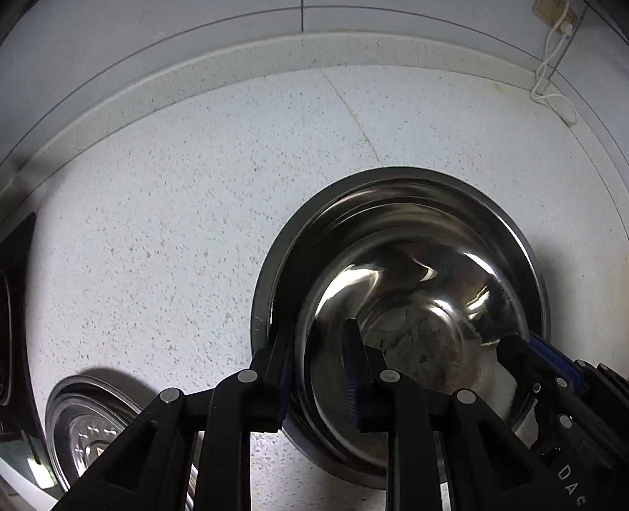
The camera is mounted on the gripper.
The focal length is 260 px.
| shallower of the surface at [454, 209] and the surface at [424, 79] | the surface at [454, 209] |
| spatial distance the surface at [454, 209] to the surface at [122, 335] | 27.2 cm |
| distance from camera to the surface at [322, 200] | 14.1 cm |
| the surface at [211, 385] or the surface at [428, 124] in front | the surface at [211, 385] |
